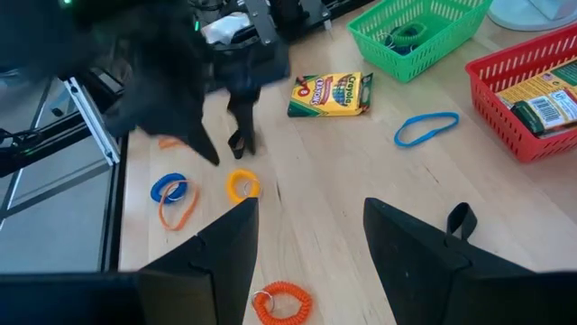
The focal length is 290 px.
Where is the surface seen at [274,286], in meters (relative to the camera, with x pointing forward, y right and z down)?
(0.296, -0.013, 0.127)

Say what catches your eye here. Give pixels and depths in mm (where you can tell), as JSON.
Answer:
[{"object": "yellow-and-green crayon box", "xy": [330, 93], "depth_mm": 408}, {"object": "green basket", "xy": [424, 32], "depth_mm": 407}, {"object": "blue band", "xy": [425, 127]}, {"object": "red basket", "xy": [532, 90], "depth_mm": 298}]

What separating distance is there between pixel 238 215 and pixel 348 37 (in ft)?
1.525

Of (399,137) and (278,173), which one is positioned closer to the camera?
(399,137)

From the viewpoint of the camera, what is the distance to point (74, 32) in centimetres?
16.2

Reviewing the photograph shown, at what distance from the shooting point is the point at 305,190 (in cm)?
35.0

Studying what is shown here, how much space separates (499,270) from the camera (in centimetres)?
6.0

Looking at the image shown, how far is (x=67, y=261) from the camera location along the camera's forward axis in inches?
59.85

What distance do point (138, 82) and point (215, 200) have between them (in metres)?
0.206

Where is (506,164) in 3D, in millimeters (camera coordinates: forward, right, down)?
(294, 222, 4)

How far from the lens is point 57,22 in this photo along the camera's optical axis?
0.501 feet

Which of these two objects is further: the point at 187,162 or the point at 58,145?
the point at 58,145

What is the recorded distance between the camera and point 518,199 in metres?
0.273

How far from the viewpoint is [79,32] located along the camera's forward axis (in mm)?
165

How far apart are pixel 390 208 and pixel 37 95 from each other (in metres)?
3.621

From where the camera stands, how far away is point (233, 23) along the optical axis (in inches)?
23.11

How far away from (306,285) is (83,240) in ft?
5.653

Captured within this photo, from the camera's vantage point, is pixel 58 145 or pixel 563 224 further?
pixel 58 145
